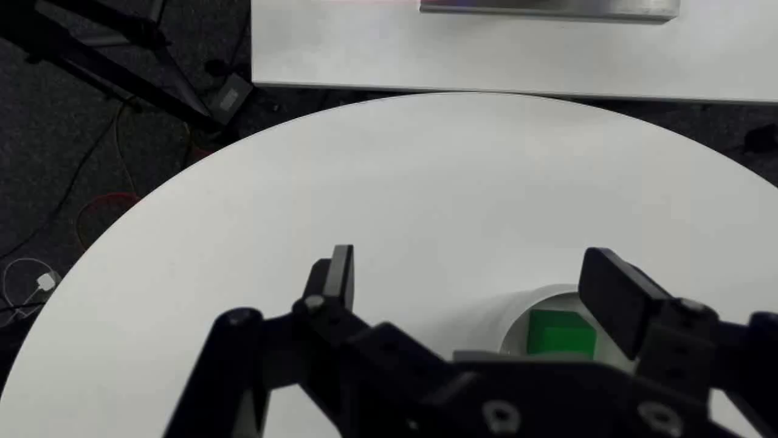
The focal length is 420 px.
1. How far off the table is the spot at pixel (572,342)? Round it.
6 centimeters
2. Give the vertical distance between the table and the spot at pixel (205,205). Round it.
0 centimeters
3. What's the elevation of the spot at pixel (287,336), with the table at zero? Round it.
35 centimeters
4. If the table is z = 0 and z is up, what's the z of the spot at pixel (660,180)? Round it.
0 centimeters
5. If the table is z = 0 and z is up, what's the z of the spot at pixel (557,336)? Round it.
6 centimeters
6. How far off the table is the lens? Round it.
45 centimeters
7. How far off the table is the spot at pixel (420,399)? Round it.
38 centimeters
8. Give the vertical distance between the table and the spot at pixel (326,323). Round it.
35 centimeters
